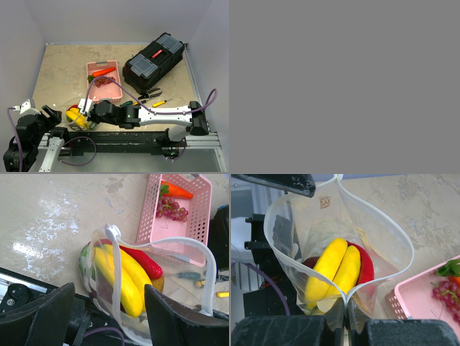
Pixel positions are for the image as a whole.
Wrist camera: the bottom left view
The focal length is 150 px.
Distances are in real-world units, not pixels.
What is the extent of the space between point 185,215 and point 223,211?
0.111m

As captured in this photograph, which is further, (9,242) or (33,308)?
(9,242)

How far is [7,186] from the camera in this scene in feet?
1.099

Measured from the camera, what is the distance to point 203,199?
51.7 cm

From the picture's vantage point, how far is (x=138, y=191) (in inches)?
18.97

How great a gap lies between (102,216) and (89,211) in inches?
1.47

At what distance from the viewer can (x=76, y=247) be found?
0.383 meters

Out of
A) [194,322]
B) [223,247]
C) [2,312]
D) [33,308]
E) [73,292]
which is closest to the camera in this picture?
[194,322]

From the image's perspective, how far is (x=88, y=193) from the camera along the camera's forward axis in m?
0.411

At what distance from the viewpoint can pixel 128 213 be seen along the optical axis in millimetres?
458

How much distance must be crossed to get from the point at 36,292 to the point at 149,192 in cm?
40.8

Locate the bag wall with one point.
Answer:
(85,254)

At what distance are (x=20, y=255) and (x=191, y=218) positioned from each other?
53.5 centimetres

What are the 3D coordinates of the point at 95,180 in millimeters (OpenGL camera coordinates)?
(-54, 217, -423)

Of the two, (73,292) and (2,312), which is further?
(2,312)

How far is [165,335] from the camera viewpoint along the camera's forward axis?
8.4 centimetres

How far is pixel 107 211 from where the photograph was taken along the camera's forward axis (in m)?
0.429

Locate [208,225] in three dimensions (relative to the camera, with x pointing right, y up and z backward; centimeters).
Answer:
(29.4, 10.8, -47.6)
